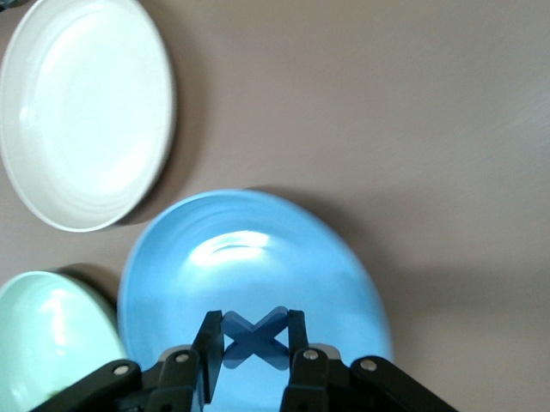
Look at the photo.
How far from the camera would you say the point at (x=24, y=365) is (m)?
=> 0.354 m.
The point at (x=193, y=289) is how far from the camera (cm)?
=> 26.4 cm.
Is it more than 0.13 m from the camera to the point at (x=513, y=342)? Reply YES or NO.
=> YES.
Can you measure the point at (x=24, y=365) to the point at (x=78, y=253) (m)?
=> 0.155 m.
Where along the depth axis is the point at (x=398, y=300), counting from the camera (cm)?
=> 20.4 cm.
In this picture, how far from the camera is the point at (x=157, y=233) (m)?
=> 0.253 m.
